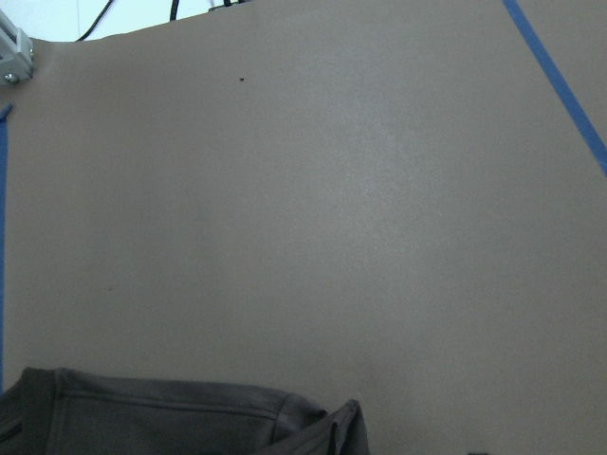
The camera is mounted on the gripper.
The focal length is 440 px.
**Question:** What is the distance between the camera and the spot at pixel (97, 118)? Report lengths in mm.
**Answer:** 328 mm

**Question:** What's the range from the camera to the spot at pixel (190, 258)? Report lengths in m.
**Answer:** 0.28 m

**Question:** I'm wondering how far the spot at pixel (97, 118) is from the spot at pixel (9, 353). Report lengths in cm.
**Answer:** 17 cm

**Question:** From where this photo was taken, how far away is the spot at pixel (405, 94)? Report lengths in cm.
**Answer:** 31 cm

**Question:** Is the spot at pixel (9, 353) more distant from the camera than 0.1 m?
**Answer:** Yes

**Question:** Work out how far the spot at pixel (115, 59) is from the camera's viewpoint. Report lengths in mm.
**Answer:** 350 mm

